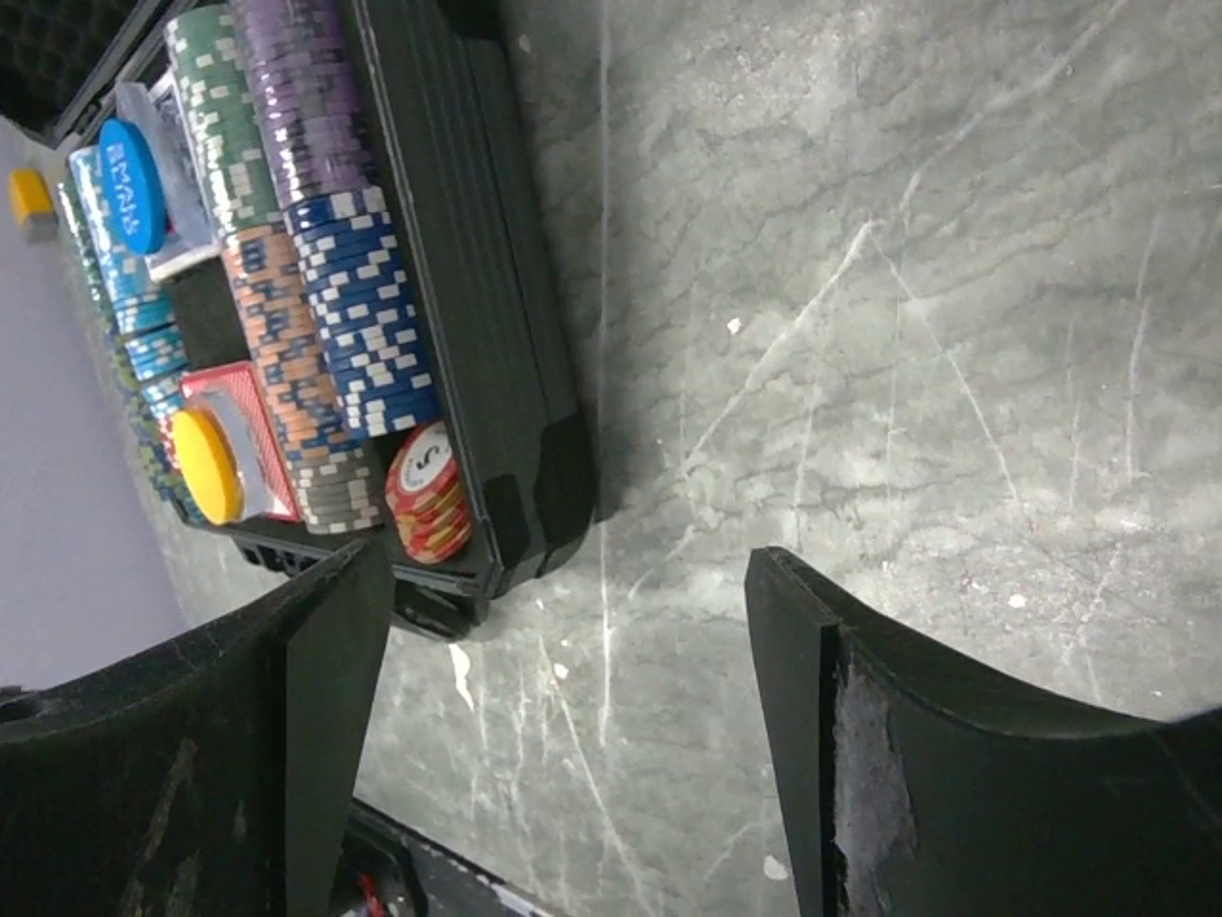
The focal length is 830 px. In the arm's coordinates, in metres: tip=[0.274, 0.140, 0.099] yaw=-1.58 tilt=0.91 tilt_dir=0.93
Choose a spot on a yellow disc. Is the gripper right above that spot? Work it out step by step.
Yellow disc: pixel (207, 465)
Where the gripper would land: (839, 434)
Offset right in the image: about -0.232 m
Offset up in the image: about -0.056 m
Image right, in the arm's axes = (cos(yaw), sin(yaw)) = (cos(-1.58), sin(-1.58)) = (-0.009, -1.000)
Image up, in the arm's axes = (-sin(yaw), cos(yaw)) = (1.000, -0.009)
Move = offset right * image right + offset up * image up = -0.232 * (-0.009, -1.000) + (-0.056) * (1.000, -0.009) = (-0.054, 0.233) m
Goal = tip + move = (0.274, 0.140) + (-0.054, 0.233) = (0.220, 0.373) m
Length of the move = sqrt((-0.054)^2 + 0.233^2) = 0.239 m
Lined up (within 0.02 m)? 0.239 >= 0.02, so no
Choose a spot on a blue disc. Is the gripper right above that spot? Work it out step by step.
Blue disc: pixel (128, 182)
Where the gripper would land: (839, 434)
Offset right in the image: about -0.255 m
Offset up in the image: about 0.052 m
Image right, in the arm's axes = (cos(yaw), sin(yaw)) = (cos(-1.58), sin(-1.58)) = (-0.009, -1.000)
Image up, in the arm's axes = (-sin(yaw), cos(yaw)) = (1.000, -0.009)
Move = offset right * image right + offset up * image up = -0.255 * (-0.009, -1.000) + 0.052 * (1.000, -0.009) = (0.054, 0.255) m
Goal = tip + move = (0.274, 0.140) + (0.054, 0.255) = (0.328, 0.395) m
Length of the move = sqrt(0.054^2 + 0.255^2) = 0.261 m
Lined up (within 0.02 m)? 0.261 >= 0.02, so no
